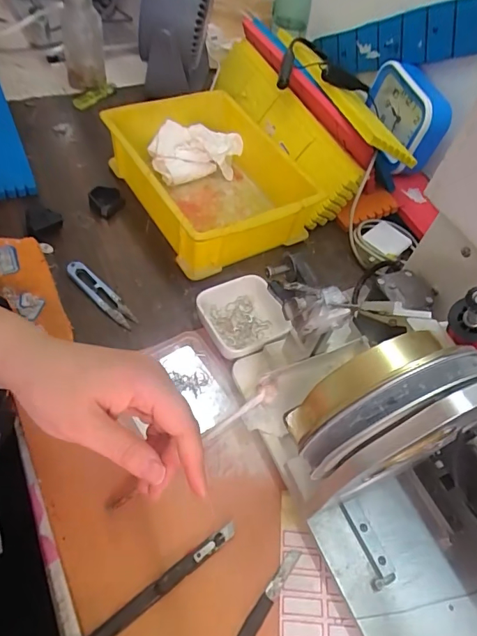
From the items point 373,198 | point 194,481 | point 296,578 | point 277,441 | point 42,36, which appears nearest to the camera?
point 194,481

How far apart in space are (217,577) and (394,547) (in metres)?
0.139

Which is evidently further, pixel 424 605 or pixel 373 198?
pixel 373 198

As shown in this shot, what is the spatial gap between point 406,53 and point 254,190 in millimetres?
293

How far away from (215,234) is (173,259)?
0.081m

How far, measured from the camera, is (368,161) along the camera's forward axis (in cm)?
56.2

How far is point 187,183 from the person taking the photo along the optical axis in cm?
59.5

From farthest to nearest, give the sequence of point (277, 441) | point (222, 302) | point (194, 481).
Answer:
point (222, 302), point (277, 441), point (194, 481)

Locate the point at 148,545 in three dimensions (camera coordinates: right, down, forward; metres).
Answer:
(-0.068, 0.171, 0.334)

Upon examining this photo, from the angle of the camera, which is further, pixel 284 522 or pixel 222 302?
pixel 222 302

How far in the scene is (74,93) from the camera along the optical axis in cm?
67.4

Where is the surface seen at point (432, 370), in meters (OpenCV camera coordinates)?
(0.098, 0.026, 0.224)

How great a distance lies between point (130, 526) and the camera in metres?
0.340

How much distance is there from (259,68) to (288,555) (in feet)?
2.100

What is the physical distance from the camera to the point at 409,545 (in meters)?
0.352

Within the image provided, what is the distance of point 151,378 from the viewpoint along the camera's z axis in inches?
11.13

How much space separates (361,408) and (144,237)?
0.387 meters

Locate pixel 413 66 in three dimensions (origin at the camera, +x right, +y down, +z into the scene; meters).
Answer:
(0.245, -0.353, 0.623)

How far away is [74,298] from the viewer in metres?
0.478

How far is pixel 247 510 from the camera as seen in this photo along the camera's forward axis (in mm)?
365

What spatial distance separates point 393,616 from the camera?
320 mm

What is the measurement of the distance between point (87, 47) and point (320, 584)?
28.82 inches

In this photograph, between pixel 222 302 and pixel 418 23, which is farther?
pixel 418 23
